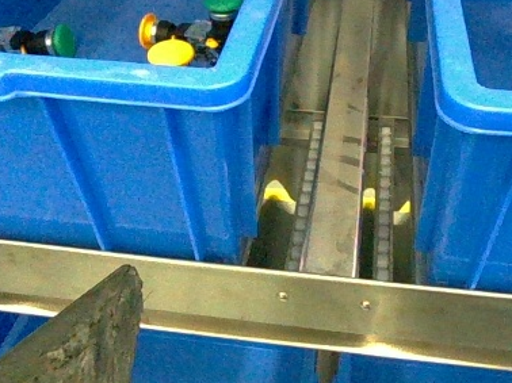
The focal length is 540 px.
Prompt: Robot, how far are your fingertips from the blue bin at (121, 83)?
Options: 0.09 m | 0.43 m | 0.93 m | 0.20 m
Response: 0.20 m

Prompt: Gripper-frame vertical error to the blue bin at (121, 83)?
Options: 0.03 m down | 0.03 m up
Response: 0.03 m down

